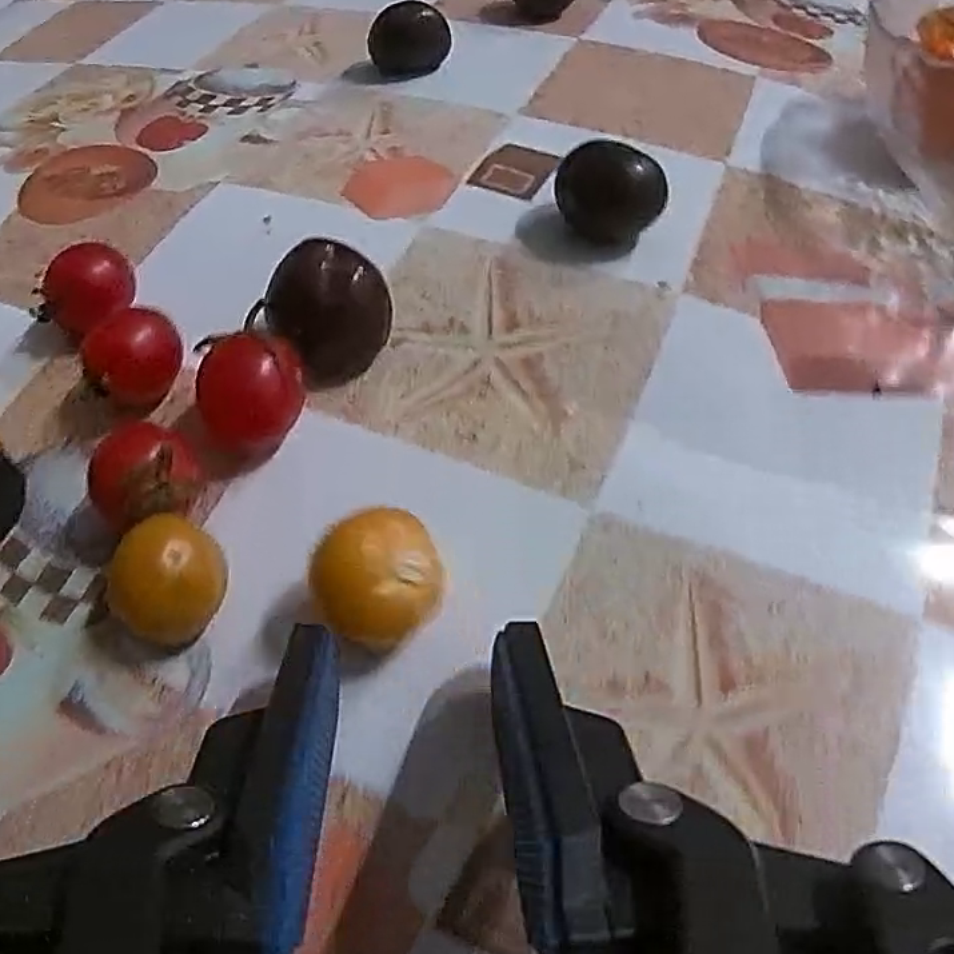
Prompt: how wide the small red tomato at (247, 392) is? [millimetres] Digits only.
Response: 21

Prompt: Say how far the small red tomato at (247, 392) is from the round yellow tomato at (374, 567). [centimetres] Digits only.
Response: 4.3

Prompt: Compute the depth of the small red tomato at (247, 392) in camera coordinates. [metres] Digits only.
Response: 0.149

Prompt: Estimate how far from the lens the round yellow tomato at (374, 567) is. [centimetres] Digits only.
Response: 12.7

